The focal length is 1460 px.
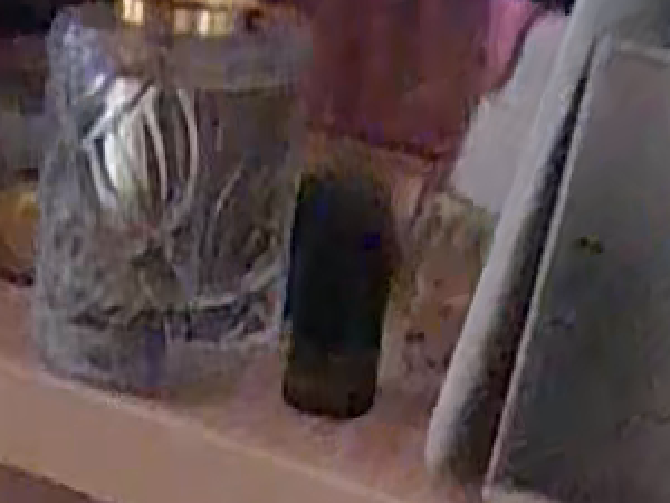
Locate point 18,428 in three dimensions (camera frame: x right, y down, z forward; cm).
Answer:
(-5.3, 3.0, 24.1)

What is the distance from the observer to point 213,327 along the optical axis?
25.1 cm

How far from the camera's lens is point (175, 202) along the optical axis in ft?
0.760

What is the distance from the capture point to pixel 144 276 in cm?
23.9

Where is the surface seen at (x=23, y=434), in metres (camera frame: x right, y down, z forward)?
(-0.053, 0.031, 0.241)

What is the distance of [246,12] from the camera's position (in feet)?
0.760

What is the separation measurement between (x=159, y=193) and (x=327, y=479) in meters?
0.052

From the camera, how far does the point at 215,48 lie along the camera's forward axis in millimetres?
224

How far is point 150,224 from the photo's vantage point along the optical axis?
9.20 inches

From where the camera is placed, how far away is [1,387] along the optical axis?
0.788 feet

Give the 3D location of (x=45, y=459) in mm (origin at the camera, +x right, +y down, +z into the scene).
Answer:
(-49, 35, 243)

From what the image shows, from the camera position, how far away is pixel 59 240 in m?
0.233

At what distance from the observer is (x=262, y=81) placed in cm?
22.8
